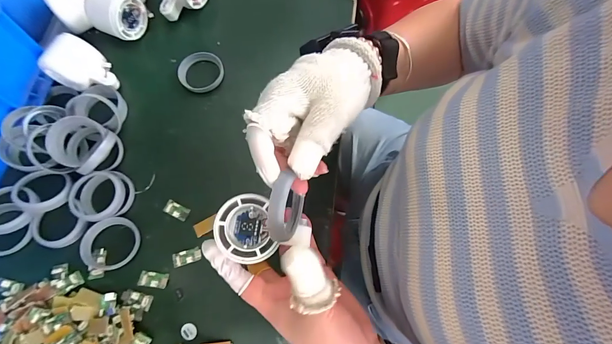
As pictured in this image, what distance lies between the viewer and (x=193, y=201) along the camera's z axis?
0.366 metres

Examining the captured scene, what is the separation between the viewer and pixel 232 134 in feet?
1.329

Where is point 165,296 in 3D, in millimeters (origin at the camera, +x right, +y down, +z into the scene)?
(-154, 136, 323)

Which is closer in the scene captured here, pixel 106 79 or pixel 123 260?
pixel 123 260

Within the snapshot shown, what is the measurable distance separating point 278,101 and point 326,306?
154mm

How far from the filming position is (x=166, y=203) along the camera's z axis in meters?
0.362

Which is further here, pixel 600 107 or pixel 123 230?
pixel 123 230

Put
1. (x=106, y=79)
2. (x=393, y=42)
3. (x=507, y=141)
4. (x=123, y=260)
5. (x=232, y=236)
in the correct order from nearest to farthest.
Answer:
(x=507, y=141) → (x=232, y=236) → (x=393, y=42) → (x=123, y=260) → (x=106, y=79)

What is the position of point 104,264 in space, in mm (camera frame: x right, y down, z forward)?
(-228, 105, 332)

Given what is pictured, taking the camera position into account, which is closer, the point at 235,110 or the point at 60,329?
the point at 60,329

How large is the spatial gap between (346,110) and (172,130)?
0.261m

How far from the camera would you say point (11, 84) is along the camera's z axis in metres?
0.369

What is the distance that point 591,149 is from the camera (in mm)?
181

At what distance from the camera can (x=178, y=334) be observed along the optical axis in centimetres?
31.5

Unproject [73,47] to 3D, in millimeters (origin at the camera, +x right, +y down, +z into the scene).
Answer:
(-296, -159, 380)

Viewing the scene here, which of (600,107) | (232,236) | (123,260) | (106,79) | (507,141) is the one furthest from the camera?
(106,79)

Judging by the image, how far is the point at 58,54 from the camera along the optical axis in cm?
36.9

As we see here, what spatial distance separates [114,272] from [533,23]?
0.456 metres

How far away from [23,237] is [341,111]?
0.395 meters

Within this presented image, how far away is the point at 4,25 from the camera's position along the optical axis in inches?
13.65

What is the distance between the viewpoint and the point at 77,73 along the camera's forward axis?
0.379 meters

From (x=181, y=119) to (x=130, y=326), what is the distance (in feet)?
0.821

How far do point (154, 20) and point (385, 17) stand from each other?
0.751 m
